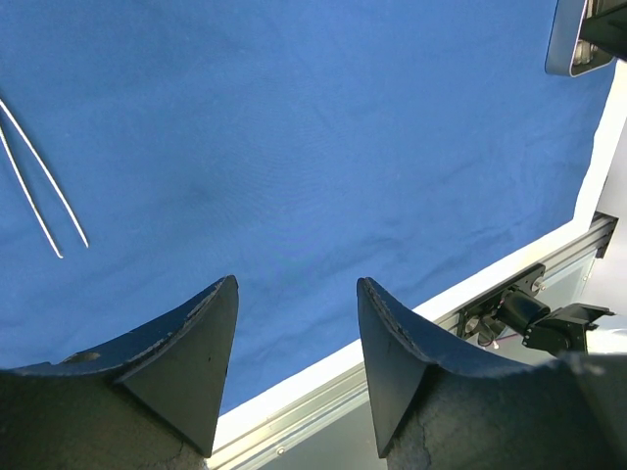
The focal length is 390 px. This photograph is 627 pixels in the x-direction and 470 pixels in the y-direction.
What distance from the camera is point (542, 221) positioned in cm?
58.0

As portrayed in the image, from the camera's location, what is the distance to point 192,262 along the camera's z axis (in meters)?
0.307

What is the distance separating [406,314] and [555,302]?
82.0 cm

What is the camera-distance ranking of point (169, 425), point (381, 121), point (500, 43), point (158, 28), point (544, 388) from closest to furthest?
1. point (544, 388)
2. point (169, 425)
3. point (158, 28)
4. point (381, 121)
5. point (500, 43)

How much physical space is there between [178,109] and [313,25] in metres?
0.116

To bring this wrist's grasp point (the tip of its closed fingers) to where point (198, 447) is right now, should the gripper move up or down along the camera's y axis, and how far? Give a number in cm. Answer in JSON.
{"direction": "down", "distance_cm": 3.7}

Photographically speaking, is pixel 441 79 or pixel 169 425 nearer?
pixel 169 425

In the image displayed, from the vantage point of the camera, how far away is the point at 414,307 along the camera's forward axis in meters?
0.501

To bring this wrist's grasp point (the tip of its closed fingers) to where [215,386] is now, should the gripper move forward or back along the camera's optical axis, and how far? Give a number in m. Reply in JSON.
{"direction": "back", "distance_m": 0.034}

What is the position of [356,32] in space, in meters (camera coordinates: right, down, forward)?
(0.035, -0.161, 0.298)

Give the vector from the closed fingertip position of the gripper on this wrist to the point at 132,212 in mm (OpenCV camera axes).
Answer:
(-119, -36, 117)

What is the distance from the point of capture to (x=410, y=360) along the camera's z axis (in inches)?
2.87

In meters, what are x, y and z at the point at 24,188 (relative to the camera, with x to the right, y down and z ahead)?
(-0.170, -0.030, 0.225)

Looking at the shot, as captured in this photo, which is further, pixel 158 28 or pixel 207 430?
pixel 158 28

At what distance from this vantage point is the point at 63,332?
0.276 metres

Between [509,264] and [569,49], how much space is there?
0.310m

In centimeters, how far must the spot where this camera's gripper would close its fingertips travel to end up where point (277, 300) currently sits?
22.7

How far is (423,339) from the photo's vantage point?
3.37 inches

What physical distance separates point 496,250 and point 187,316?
1.751 ft

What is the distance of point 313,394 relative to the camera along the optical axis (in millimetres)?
482

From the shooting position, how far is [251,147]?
0.293m

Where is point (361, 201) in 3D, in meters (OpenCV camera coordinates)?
(0.048, -0.037, 0.372)

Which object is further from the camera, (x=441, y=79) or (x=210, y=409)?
(x=441, y=79)

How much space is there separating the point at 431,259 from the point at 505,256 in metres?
0.165

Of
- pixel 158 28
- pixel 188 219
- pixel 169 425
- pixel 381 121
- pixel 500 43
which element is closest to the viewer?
pixel 169 425

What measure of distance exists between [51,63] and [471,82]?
0.354 metres

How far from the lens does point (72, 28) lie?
0.689ft
